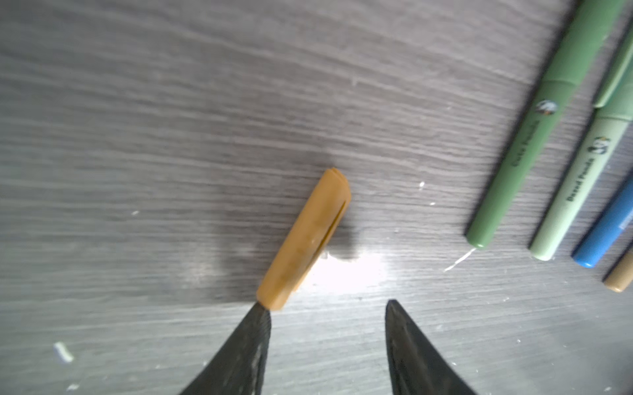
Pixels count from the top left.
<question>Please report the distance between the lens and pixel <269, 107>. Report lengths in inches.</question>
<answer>3.1 in</answer>
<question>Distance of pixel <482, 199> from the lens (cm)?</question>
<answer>11.9 cm</answer>
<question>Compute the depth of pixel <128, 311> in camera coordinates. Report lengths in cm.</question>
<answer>8.8 cm</answer>
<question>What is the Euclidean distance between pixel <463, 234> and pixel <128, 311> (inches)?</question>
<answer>6.3 in</answer>
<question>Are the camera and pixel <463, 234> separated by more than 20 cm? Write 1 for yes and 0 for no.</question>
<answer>0</answer>
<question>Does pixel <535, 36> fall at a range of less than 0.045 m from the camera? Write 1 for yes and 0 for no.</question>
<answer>0</answer>
